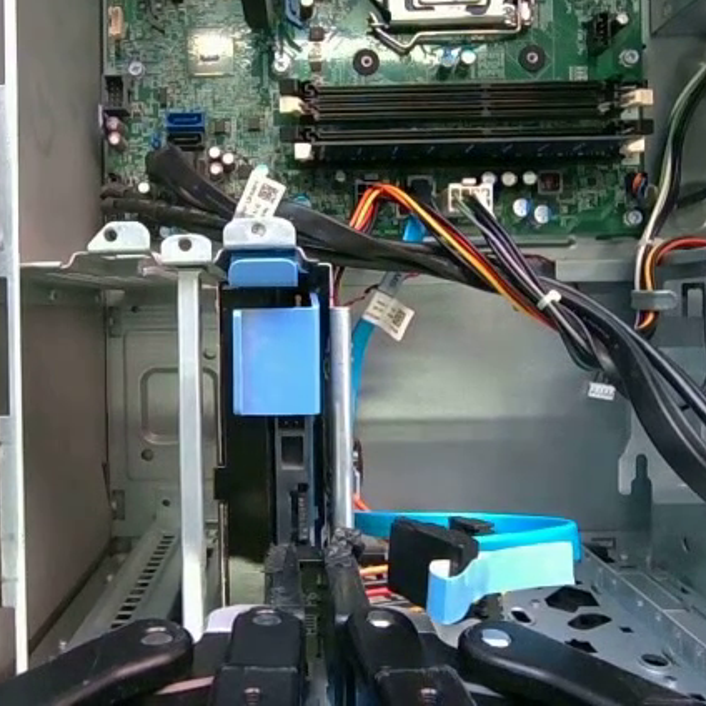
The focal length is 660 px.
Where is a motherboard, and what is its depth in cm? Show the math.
Position in the image: (443, 52)
Edge pixels: (105, 72), (643, 72)
Size in the image = 643 − 105 = 538 px
Actual size ≈ 24.5 cm
Depth = focal length × actual size / size in the image = 660 × 24.5 / 538 = 30.1 cm
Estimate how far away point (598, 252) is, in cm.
30.4
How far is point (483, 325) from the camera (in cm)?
31.5
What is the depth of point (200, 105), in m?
0.30
